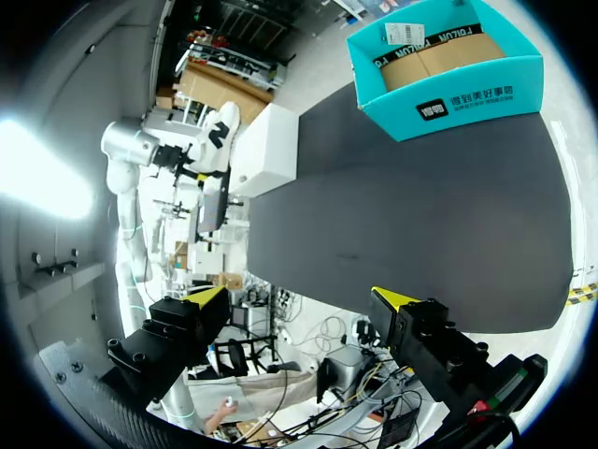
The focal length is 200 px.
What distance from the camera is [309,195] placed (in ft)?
2.13

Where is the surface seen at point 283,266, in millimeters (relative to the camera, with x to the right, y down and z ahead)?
(-63, 168, 719)

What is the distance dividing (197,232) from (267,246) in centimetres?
244.7

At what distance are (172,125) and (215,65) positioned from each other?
2707 millimetres

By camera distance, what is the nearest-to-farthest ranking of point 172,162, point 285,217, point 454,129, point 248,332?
point 454,129
point 172,162
point 285,217
point 248,332

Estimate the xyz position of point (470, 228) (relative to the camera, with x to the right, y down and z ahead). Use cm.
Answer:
(31.0, 1.5, 26.2)

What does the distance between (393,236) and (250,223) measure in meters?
0.77

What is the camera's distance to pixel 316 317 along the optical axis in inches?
62.31

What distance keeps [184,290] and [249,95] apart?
4.41 m

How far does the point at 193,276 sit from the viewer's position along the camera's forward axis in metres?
4.15

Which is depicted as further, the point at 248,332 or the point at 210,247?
the point at 210,247

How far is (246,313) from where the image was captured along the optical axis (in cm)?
192.0

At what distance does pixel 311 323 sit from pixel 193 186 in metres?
3.52

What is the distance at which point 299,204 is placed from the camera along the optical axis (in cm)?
68.9

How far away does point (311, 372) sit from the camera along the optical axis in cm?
133.6

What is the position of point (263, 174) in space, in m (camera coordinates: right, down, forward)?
(-0.130, -0.163, 0.680)

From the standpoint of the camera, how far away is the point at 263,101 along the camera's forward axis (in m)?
3.16

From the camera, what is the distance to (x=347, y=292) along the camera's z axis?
0.48 meters

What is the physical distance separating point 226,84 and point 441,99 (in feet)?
11.84

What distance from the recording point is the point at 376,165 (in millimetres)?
455

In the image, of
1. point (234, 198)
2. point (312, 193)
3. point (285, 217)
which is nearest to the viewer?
point (312, 193)

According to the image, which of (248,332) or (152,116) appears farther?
(152,116)

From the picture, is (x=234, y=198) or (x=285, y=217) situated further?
(x=234, y=198)
